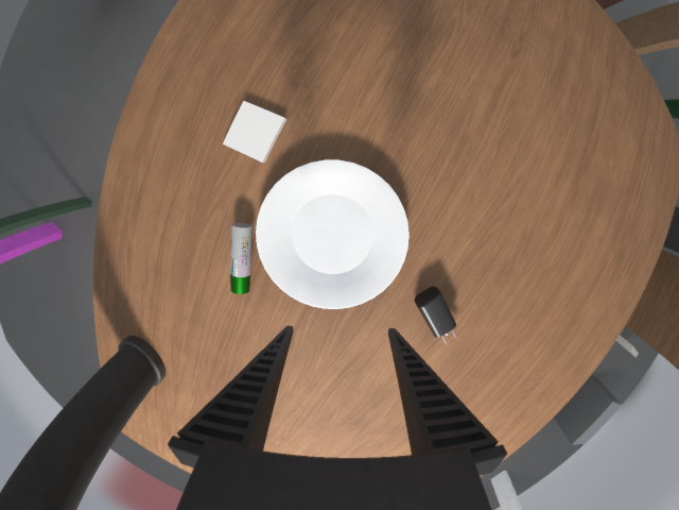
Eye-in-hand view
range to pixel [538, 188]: 23.1 centimetres
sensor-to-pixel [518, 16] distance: 16.7 centimetres
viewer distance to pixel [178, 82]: 20.6 centimetres
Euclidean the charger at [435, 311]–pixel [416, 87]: 21.9 centimetres
